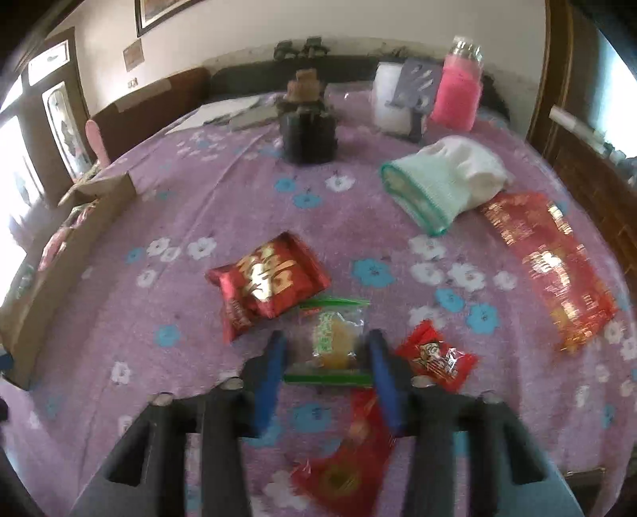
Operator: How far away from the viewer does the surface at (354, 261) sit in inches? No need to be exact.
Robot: 6 in
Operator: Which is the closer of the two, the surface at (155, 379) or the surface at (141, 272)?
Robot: the surface at (155, 379)
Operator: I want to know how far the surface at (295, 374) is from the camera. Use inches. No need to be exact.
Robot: 4 in
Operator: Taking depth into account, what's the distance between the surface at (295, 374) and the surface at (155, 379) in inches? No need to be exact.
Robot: 3 in
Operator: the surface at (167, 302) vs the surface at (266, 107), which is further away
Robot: the surface at (266, 107)
